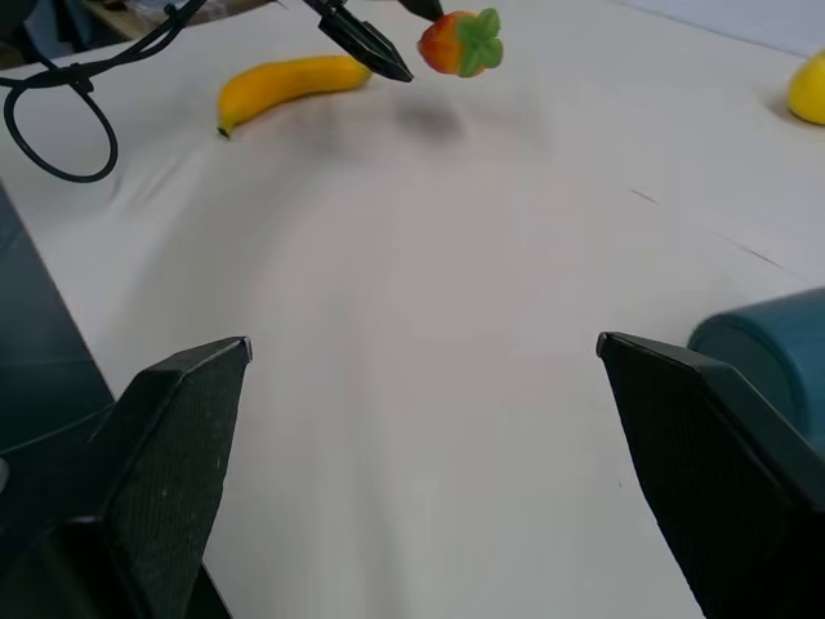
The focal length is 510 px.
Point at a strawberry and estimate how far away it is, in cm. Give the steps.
Location: (459, 45)
Endpoints: (418, 48), (500, 41)
Apparent span = √((500 - 418)² + (48 - 41)²) = 82 px
Real span ≈ 6.8 cm
Distance from the camera = focal length × real span / apparent span = 510 × 6.8 / 82 = 42.3 cm
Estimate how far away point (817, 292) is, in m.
0.23
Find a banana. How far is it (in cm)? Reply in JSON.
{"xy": [271, 84], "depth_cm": 45.7}
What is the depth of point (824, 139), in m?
0.43
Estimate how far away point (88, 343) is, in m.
0.30
